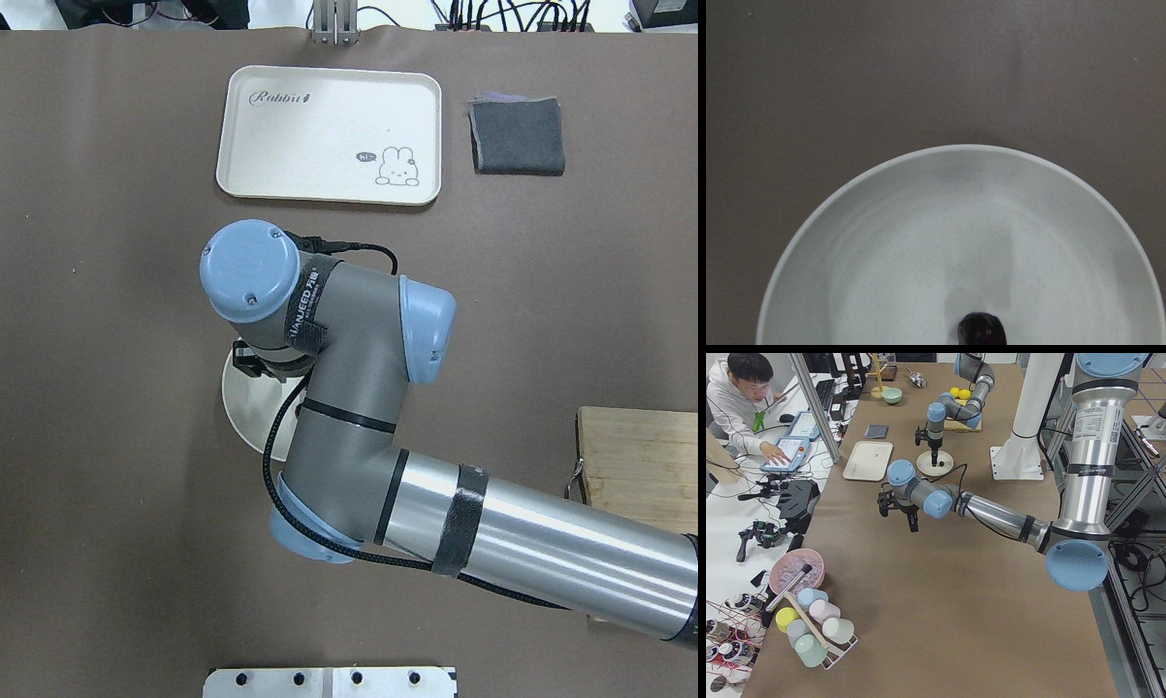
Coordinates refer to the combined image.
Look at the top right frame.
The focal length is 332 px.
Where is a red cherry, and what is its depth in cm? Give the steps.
Location: (981, 330)
Opposite edges: (957, 328), (1003, 328)
Apparent size = 1003 - 957 = 46 px
Physical size ≈ 2.4 cm
Depth = focal length × physical size / apparent size = 332 × 2.4 / 46 = 17.3 cm
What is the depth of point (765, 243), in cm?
18.5
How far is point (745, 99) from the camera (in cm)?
18.8
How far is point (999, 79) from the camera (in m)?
0.196
